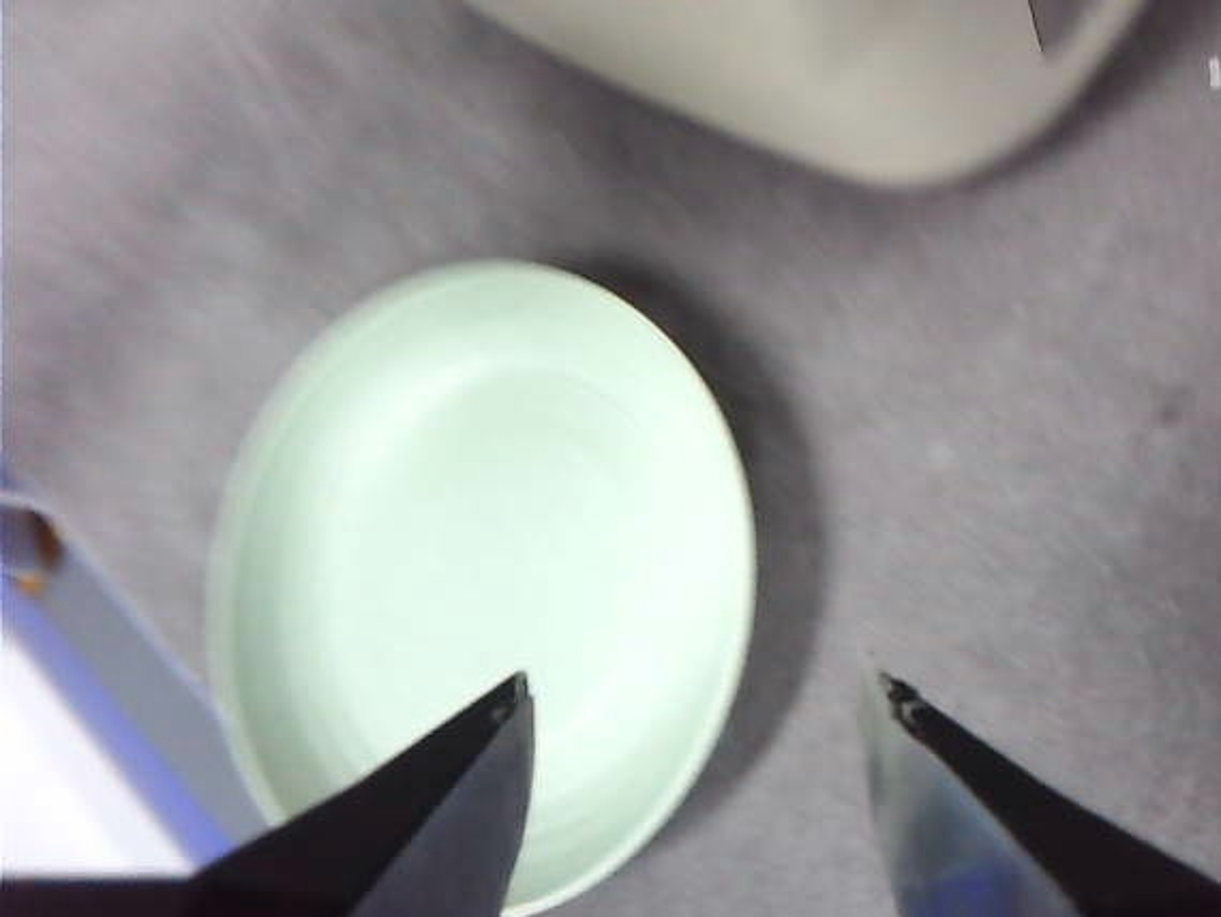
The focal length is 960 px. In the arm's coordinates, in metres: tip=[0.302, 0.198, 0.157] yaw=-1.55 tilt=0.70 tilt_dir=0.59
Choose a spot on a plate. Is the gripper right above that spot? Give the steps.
Plate: pixel (487, 483)
Spot straight below the gripper: (933, 727)
Offset right in the picture ≈ -0.144 m
Offset up in the picture ≈ 0.078 m
Picture right, in the arm's axes = (cos(yaw), sin(yaw)) = (cos(-1.55), sin(-1.55)) = (0.021, -1.000)
Picture up, in the arm's axes = (-sin(yaw), cos(yaw)) = (1.000, 0.021)
Move = offset right × picture right + offset up × picture up = -0.144 × (0.021, -1.000) + 0.078 × (1.000, 0.021) = (0.075, 0.146) m
Target = tip + move = (0.302, 0.198) + (0.075, 0.146) = (0.377, 0.344) m
Length of the move = √(0.075² + 0.146²) = 0.164 m
Lined up (within 0.02 m)? 0.164 ≥ 0.02, so no
